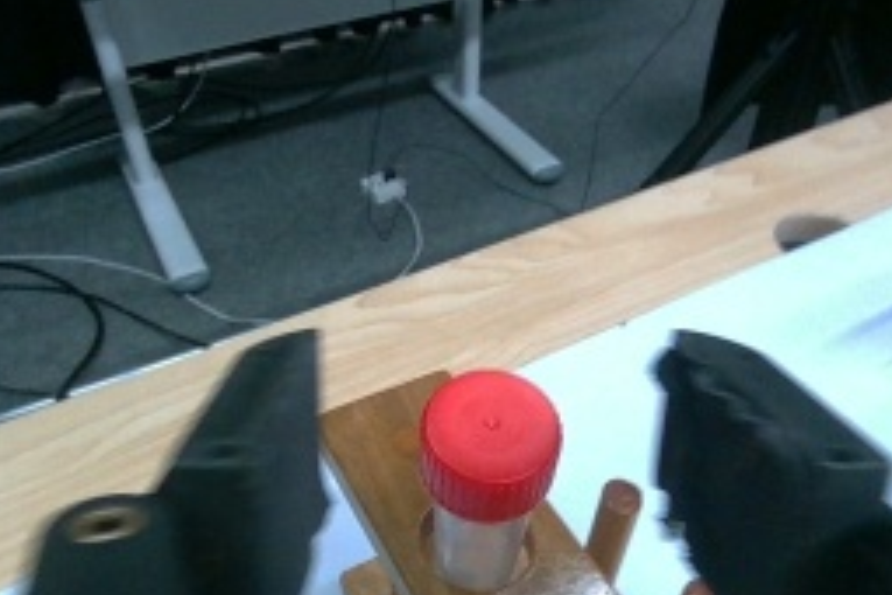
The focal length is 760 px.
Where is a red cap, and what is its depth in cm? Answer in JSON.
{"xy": [491, 428], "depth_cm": 11.0}
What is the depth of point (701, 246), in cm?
39.4
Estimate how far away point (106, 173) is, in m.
1.615
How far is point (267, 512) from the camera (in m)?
0.077
